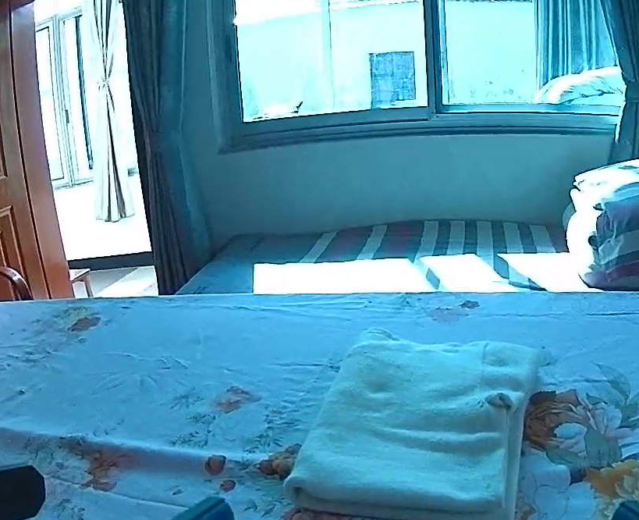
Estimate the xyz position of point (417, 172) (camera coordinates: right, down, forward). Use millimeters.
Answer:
(391, -364, 2370)

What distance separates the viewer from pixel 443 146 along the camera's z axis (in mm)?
2315

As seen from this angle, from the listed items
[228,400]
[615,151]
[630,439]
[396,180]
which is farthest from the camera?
[396,180]

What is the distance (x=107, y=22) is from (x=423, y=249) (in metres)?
3.39

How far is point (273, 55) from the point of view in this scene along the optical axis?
2547 millimetres

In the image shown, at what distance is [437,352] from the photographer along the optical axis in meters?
0.63

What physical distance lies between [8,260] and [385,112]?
197.8cm

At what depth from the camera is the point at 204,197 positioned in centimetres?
259.1

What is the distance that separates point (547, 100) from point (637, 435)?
7.028ft

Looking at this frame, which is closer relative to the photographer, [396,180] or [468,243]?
[468,243]

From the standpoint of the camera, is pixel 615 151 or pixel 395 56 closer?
pixel 615 151

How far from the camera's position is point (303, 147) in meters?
2.44

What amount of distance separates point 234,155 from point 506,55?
48.69 inches

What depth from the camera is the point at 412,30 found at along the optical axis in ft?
7.76

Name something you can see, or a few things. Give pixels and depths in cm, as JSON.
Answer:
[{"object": "floral tablecloth", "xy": [126, 384], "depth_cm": 73.7}, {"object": "cream folded garment", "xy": [420, 435], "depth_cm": 49.4}]

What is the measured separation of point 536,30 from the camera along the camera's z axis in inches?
88.36

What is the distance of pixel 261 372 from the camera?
2.377ft

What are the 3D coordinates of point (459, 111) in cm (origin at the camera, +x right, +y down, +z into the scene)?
(55.1, -62.9, 231.5)
